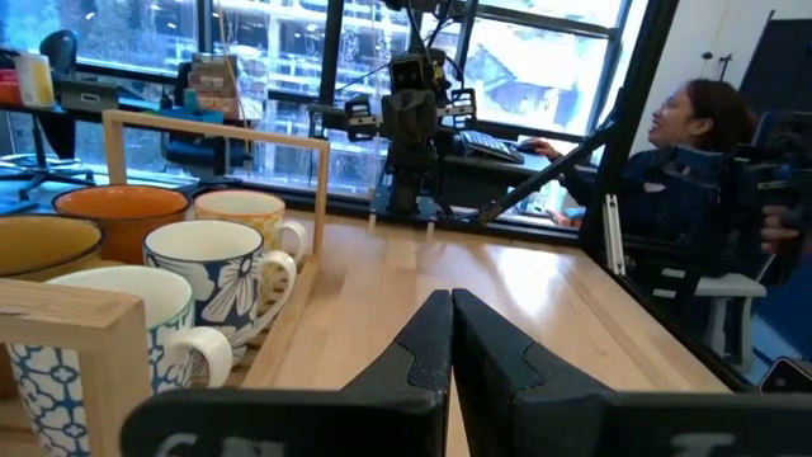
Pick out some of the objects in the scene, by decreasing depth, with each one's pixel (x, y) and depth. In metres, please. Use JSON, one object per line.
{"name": "black office chair", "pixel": [60, 47], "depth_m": 2.727}
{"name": "cardboard box", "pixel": [230, 107], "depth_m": 2.238}
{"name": "cardboard box", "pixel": [203, 83], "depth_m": 2.196}
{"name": "cardboard box", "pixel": [213, 65], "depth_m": 2.185}
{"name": "orange mug", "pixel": [127, 213], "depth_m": 0.425}
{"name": "yellow patterned mug", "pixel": [264, 212], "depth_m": 0.421}
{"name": "wooden rack", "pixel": [261, 363], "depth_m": 0.332}
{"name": "orange mug", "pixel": [39, 248], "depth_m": 0.331}
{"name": "blue floral white mug", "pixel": [222, 262], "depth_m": 0.287}
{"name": "wooden rack", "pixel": [107, 330], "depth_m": 0.115}

